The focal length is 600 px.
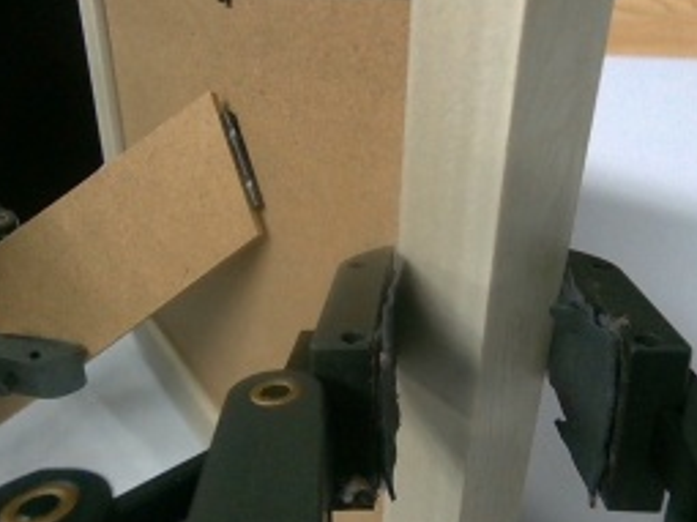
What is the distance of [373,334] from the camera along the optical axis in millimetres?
77

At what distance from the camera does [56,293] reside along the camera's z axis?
23.9 centimetres

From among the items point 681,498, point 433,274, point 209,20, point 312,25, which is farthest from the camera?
point 209,20

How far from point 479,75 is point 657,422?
5.2cm

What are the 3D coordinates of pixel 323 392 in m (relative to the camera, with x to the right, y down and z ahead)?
(-0.003, 0.016, 0.072)

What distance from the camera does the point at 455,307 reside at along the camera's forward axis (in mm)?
90

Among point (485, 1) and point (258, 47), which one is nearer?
point (485, 1)

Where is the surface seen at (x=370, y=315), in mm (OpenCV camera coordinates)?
(3, 8, 82)

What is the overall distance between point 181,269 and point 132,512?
0.160m

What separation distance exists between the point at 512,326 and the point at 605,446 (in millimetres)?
22

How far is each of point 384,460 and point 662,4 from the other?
0.391 meters

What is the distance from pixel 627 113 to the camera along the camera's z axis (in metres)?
0.279

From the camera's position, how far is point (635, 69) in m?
0.298

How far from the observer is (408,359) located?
10.3 centimetres

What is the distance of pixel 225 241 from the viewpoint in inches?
8.24

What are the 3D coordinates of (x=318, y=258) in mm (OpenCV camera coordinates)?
(-8, -1, 174)

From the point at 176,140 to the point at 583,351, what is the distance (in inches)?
6.67

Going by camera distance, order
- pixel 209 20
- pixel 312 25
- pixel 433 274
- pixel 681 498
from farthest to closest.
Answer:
1. pixel 209 20
2. pixel 312 25
3. pixel 433 274
4. pixel 681 498

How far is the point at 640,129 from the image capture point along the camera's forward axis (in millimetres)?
267

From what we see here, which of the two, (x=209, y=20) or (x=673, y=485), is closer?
(x=673, y=485)

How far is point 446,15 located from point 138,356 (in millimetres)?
296

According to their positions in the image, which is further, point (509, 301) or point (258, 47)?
point (258, 47)

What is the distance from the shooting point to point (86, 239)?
0.232 m
